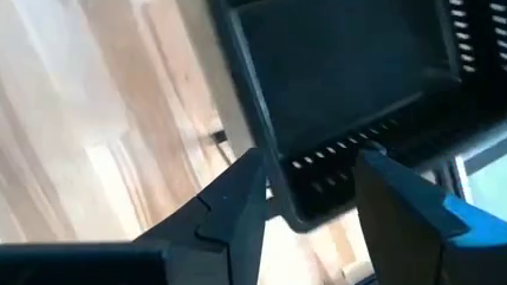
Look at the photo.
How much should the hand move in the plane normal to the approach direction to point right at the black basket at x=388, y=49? Right: 56 mm, up: 3 mm.
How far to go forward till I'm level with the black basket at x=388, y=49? Roughly 128 mm.
